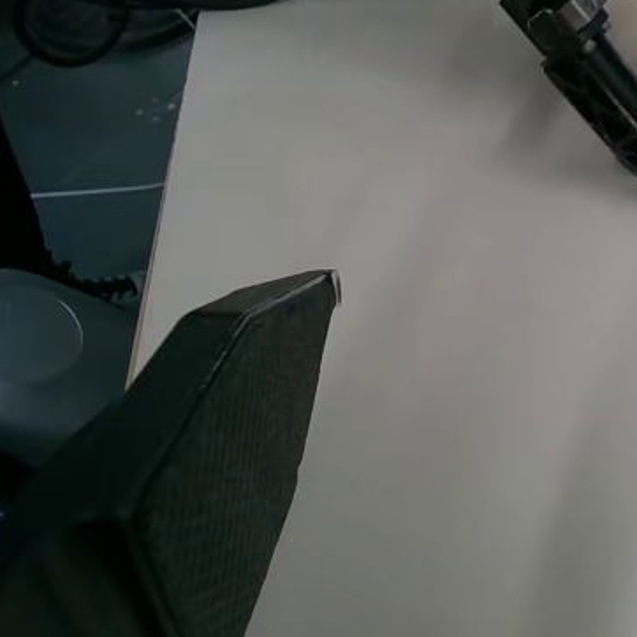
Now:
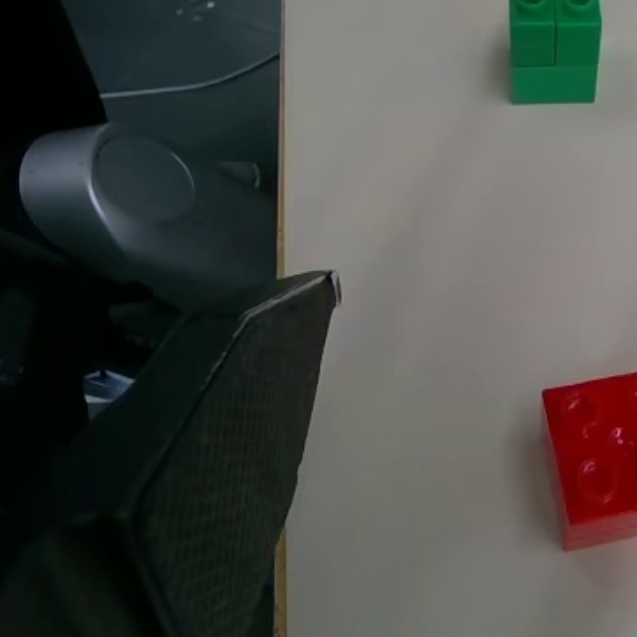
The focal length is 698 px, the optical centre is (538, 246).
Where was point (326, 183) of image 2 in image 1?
hidden
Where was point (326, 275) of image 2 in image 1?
on the gripper
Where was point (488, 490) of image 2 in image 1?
out of view
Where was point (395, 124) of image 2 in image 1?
hidden
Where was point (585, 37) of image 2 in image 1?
moved
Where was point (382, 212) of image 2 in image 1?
hidden
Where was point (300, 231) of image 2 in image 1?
hidden
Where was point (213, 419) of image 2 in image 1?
on the gripper
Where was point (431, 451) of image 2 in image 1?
out of view
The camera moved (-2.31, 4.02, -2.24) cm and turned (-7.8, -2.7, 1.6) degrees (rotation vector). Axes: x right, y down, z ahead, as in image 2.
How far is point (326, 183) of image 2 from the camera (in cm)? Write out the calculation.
Same point in image 1: hidden, so can't triangulate
Depth by eye ≈ 23.5 cm
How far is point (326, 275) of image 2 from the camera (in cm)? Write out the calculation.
Same point in image 1: it moves with the camera, so can't triangulate
Depth by eye ≈ 10.0 cm
